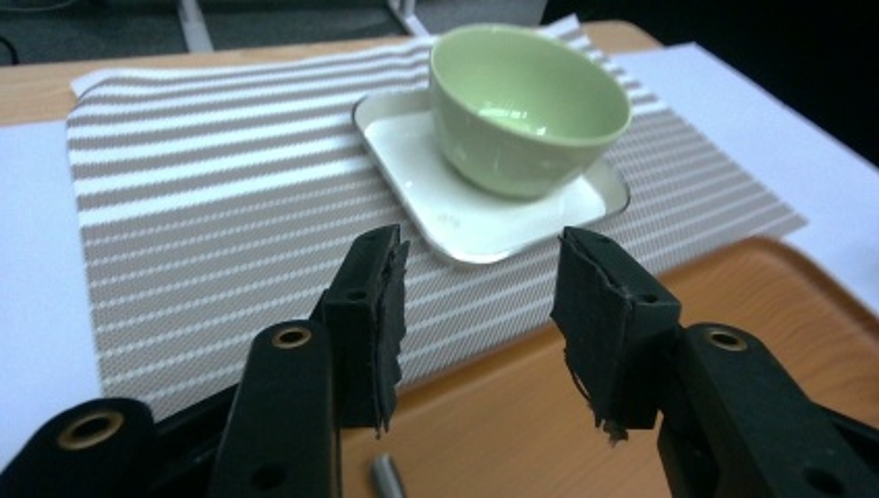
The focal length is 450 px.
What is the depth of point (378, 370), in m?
0.078
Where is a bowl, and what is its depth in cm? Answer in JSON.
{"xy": [529, 106], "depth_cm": 31.8}
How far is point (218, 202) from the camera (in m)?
0.247
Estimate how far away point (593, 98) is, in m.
0.291
